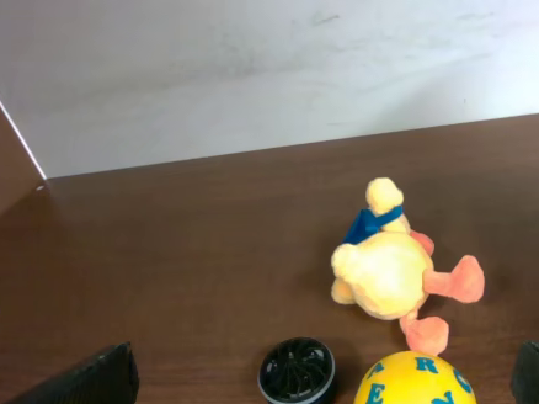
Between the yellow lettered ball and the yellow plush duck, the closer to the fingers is the yellow lettered ball.
